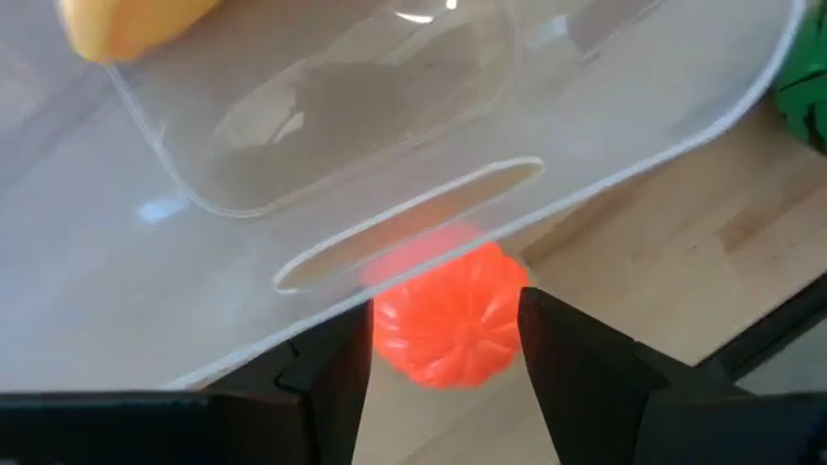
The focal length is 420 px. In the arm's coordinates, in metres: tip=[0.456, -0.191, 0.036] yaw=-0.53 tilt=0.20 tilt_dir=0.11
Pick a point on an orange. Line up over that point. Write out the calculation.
Orange: pixel (445, 322)
Spot straight below the gripper: (447, 296)
Error right in the image ~ 0.000 m
Error up in the image ~ -0.007 m
Image right, in the arm's axes = (cos(yaw), sin(yaw)) = (cos(-0.53), sin(-0.53)) = (0.863, -0.506)
Image up, in the arm's axes = (-sin(yaw), cos(yaw)) = (0.506, 0.863)
Move = error right * image right + error up * image up = 0.000 * (0.863, -0.506) + (-0.007) * (0.506, 0.863) = (-0.004, -0.006) m
New position = tip + move = (0.456, -0.191) + (-0.004, -0.006) = (0.452, -0.197) m
Distance to move = sqrt((-0.004)**2 + (-0.006)**2) = 0.007 m
Lined up to begin with (within 0.02 m)? 0.007 < 0.02, so yes
